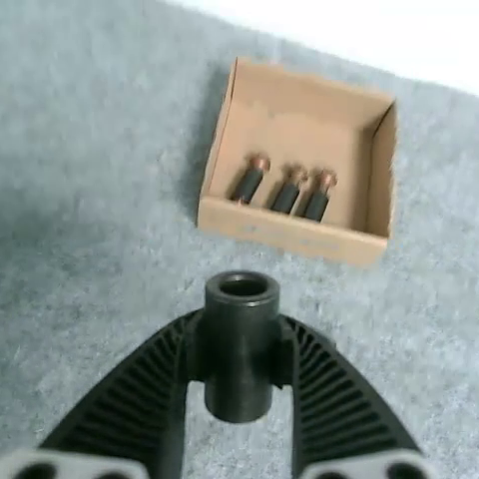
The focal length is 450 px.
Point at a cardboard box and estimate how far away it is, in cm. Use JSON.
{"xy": [372, 160], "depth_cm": 43.9}
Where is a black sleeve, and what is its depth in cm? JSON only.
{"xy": [240, 344], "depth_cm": 10.6}
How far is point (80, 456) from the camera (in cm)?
7.3
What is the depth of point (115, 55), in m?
0.445
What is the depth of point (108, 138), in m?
0.407
